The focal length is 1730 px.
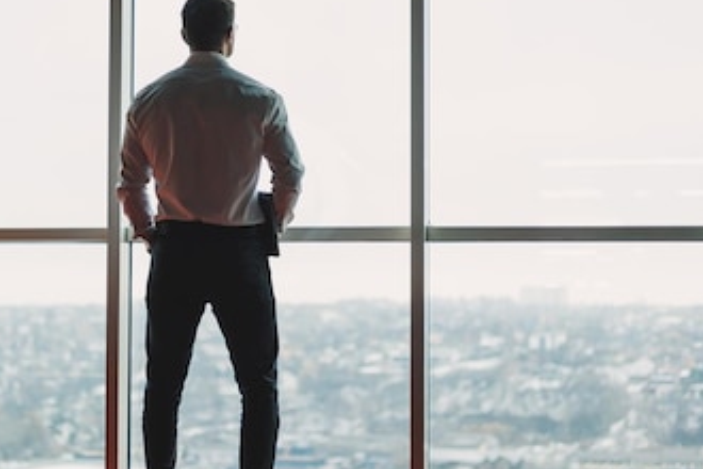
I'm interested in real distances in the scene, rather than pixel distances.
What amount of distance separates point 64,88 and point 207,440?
1.13m

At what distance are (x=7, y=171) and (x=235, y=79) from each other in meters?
1.04

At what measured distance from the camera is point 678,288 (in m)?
4.85

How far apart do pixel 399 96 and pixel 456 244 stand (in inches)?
18.0

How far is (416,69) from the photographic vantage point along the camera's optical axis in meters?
4.91

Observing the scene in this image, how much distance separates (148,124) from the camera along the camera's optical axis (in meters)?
4.44

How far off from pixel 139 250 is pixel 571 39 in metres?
1.40

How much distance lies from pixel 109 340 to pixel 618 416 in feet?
4.81

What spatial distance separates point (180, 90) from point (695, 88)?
4.86ft

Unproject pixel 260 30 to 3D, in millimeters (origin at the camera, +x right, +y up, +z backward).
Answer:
(-266, 598, -5059)

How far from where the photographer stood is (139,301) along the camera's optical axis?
16.7 feet

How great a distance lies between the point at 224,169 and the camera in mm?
4374

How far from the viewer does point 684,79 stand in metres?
4.89

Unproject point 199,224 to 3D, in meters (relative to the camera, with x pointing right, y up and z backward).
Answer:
(-0.39, 0.02, -4.39)

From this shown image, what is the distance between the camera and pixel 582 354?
16.0 feet

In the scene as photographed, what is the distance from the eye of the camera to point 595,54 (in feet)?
16.2

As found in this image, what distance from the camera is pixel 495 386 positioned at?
16.1ft

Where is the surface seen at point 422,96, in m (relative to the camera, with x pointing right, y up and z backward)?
(0.20, 0.39, -4.91)
